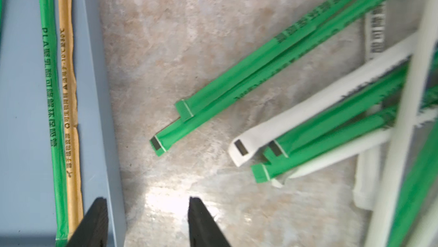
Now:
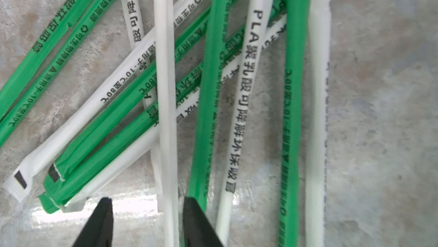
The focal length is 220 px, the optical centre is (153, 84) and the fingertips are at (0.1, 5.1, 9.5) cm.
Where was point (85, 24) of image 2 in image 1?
[337, 28]
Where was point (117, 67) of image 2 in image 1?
[355, 70]
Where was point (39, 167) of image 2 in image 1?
[265, 141]
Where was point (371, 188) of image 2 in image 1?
out of view
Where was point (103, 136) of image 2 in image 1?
[334, 127]
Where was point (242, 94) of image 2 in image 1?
out of view
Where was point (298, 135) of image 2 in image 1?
out of view
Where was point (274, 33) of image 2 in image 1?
out of view
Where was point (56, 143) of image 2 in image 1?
[283, 123]
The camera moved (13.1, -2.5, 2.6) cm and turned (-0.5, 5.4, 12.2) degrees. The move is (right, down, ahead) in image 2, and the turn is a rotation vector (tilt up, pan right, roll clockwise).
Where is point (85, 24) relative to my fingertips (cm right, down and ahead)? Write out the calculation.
Same point in image 1: (337, 28)
Lens distortion: small
Corrected for the turn = (337, 28) rotated by (0.5, -5.4, -12.2) degrees = (290, -3)
Shift in x = 290 - 85 = 205 px
Pixels from centre = 290 - 153 = 137 px
Depth = (focal length × move right - pixels from centre × move ahead) / shift = (220 × 13.1 - 137 × 2.6) / 205 = (2882 - 356.2) / 205 = 2525.8 / 205 = 12.3 cm
Right of the camera ≈ -3.8 cm
Down from the camera ≈ -3.1 cm
From the fingertips = (right, down, depth) - fingertips = (-3.8, -3.1, 12.3) - (0.1, 5.1, 9.5) = (-3.9, -8.2, 2.8) cm
Is that point where the fingertips would close? no
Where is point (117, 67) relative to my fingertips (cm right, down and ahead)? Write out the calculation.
Same point in image 1: (355, 70)
Lens distortion: small
Corrected for the turn = (355, 70) rotated by (0.5, -5.4, -12.2) degrees = (313, 32)
Shift in x = 313 - 117 = 196 px
Pixels from centre = 313 - 153 = 160 px
Depth = (focal length × move right - pixels from centre × move ahead) / shift = (220 × 13.1 - 160 × 2.6) / 196 = (2882 - 416) / 196 = 2466 / 196 = 12.6 cm
Right of the camera = (x - centre x) × depth / focal length = (117 - 153) × 12.6 / 220 = -2.1 cm
Down from the camera = (y - centre y) × depth / focal length = (67 - 84) × 12.6 / 220 = -1.0 cm
From the fingertips = (right, down, depth) - fingertips = (-2.1, -1.0, 12.6) - (0.1, 5.1, 9.5) = (-2.2, -6.1, 3.1) cm
Is that point where the fingertips would close? no
